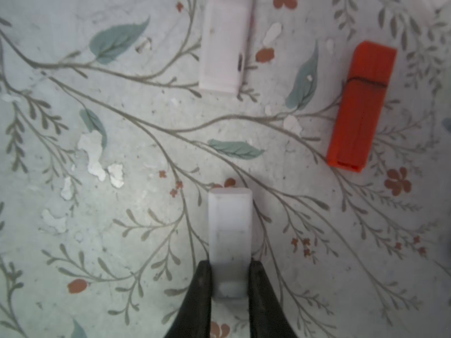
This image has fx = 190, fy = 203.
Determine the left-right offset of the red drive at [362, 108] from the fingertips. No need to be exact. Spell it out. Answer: right: six centimetres
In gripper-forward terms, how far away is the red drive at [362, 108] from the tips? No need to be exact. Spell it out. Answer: three centimetres
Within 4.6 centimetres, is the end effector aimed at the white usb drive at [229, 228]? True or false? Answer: true
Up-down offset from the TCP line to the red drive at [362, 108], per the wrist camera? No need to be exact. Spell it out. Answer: up: seven centimetres
